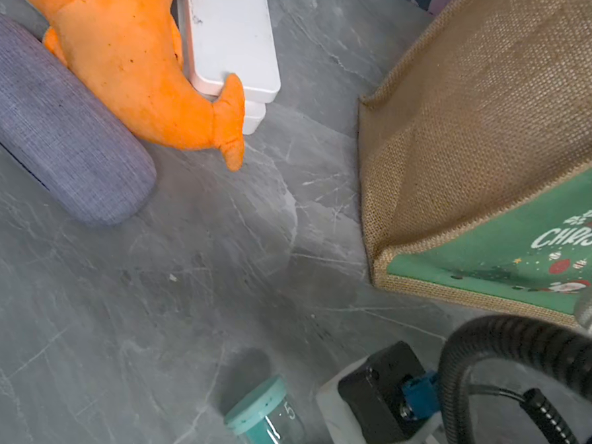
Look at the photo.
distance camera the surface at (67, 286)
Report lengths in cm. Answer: Roughly 27.1 centimeters
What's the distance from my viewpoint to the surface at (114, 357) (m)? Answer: Roughly 0.267 meters
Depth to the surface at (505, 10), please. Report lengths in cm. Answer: Roughly 27.5 centimeters
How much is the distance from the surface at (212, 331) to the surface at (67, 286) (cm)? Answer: Roughly 9.4 centimeters
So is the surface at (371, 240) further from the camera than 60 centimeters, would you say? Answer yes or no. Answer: No
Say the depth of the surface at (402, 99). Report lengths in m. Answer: Roughly 0.359 meters
